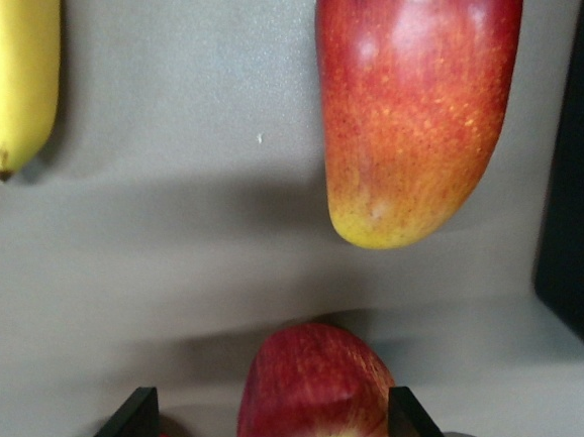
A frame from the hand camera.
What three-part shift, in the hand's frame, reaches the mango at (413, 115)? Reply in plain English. For the jaws to reach the mango at (413, 115), they need to travel 4.3 centimetres to the right, 10.4 centimetres up and 4.3 centimetres back.
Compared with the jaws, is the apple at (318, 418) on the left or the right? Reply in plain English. Compared with the jaws, the apple at (318, 418) is off to the right.
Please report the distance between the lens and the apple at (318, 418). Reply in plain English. In this image, the depth of the apple at (318, 418) is roughly 13.9 centimetres.
